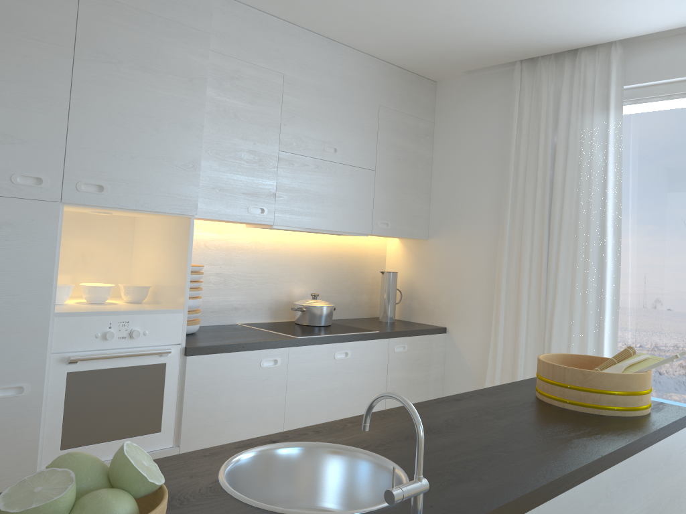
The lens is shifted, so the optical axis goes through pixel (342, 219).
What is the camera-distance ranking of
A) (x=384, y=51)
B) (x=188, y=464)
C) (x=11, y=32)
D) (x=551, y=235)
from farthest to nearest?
(x=384, y=51) > (x=551, y=235) > (x=11, y=32) > (x=188, y=464)

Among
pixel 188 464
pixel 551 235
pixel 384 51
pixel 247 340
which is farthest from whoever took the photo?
pixel 384 51

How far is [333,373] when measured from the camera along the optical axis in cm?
333

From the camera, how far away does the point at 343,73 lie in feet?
12.0

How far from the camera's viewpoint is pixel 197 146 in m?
2.72

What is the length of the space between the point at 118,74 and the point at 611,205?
2.64 m

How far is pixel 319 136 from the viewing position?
11.5 feet

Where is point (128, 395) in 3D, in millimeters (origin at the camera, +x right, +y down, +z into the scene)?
(-910, 745, 2513)

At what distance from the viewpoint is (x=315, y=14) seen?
3219mm

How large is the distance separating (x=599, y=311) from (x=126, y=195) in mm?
2555

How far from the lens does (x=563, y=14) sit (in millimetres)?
3021

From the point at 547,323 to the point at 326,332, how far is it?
1287 millimetres

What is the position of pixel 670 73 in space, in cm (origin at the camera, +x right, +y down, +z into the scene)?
(177, -79, 320)

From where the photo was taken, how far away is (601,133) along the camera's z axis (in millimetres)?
3399

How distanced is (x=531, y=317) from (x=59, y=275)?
103 inches

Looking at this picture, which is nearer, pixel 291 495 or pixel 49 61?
pixel 291 495

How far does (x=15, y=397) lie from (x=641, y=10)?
3250 mm

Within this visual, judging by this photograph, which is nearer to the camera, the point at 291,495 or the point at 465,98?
the point at 291,495

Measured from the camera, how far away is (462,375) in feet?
13.0

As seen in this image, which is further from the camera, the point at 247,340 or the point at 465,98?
the point at 465,98

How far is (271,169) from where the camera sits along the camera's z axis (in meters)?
3.27

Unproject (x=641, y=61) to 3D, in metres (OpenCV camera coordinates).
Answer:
(1.67, -0.89, 3.31)

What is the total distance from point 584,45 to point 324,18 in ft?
4.95
